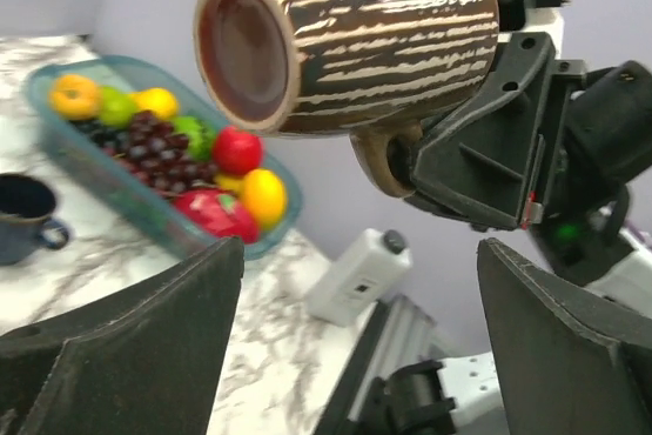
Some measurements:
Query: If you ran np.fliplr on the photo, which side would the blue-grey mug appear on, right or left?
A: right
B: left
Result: A
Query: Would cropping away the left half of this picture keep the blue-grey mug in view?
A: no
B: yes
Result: A
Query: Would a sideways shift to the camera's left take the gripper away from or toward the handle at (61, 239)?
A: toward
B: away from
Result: A
